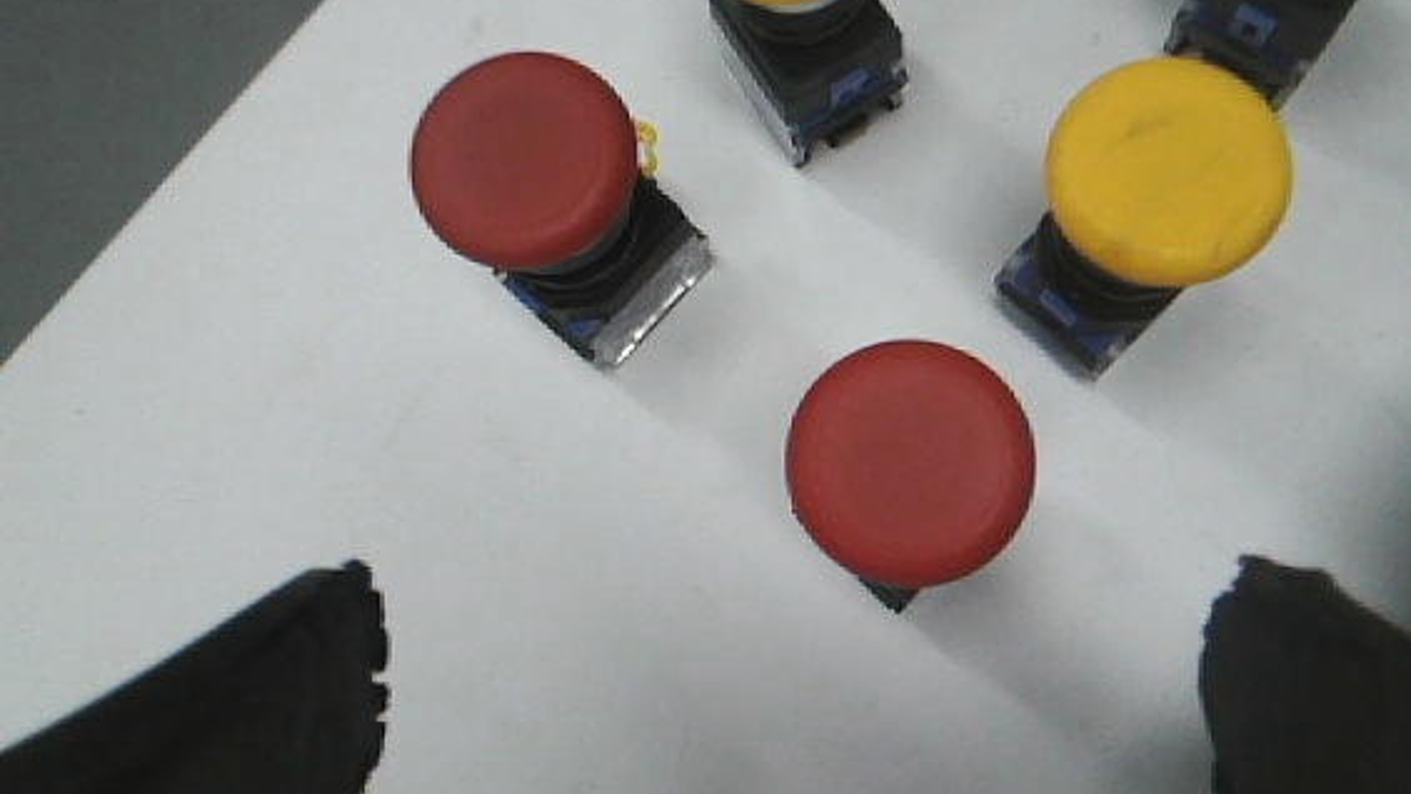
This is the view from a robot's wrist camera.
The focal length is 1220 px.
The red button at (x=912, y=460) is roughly 38 mm across.
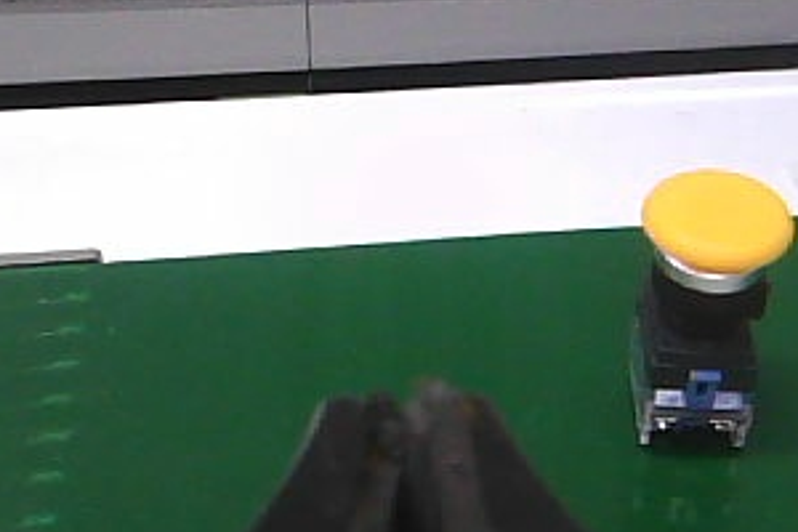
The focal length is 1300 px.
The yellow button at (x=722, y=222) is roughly 38 mm across.
